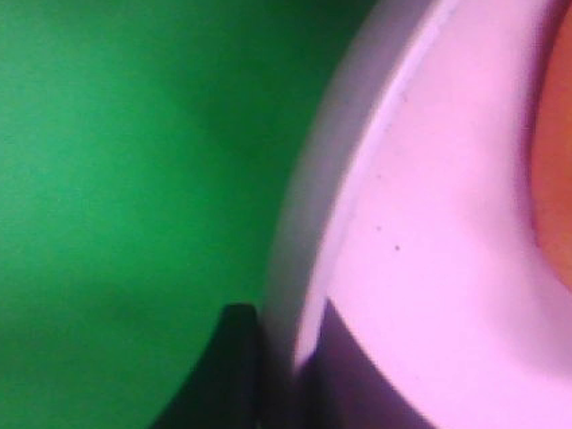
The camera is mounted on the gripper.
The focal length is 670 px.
Query: depth from camera for point <225, 359>
No need to be exact. Reply in plain English.
Result: In camera coordinates, point <225, 359> has a depth of 9 centimeters.
Query: Please report the distance between the lens and point <520, 269>. No need to be exact. Reply in plain English.
Result: The depth of point <520, 269> is 15 centimeters.
Query: Let me know the depth of point <545, 370>. No need to be exact. Reply in plain English.
Result: Point <545, 370> lies at roughly 16 centimeters from the camera.
